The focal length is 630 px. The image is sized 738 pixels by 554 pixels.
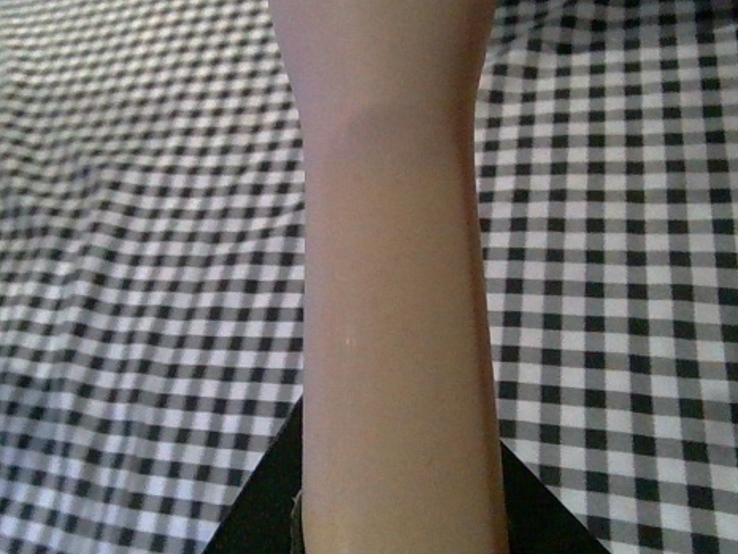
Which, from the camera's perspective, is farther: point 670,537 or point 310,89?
point 670,537

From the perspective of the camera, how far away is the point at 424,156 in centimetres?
7.9

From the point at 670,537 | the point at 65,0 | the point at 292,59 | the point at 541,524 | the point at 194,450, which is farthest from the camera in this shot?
the point at 65,0

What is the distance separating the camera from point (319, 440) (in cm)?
7.2

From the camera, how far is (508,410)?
1.105ft

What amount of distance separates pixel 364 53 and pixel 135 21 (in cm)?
64.2

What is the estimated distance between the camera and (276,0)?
96 mm

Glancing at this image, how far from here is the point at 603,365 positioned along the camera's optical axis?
0.33 m

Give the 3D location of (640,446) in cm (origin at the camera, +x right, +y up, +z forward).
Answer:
(12.9, -8.1, 30.9)

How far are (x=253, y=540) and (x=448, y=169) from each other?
0.161 ft

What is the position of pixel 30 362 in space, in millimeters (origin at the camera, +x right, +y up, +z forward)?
(-244, -62, 439)

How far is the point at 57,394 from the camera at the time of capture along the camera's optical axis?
16.46 inches

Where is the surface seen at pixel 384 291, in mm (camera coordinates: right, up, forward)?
(2, -2, 73)

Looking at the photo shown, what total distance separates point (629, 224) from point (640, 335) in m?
0.07

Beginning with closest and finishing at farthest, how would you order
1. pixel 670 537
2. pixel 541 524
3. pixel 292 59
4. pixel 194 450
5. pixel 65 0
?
pixel 541 524 < pixel 292 59 < pixel 670 537 < pixel 194 450 < pixel 65 0

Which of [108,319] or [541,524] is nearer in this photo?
[541,524]

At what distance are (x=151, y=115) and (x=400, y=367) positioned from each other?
1.747 ft

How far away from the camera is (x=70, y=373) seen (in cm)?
42.3

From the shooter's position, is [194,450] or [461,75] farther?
[194,450]

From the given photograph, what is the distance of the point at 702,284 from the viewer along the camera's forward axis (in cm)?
33.7

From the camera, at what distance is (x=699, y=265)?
342 mm

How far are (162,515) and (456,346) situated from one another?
33.8 cm

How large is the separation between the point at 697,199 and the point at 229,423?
0.29 metres
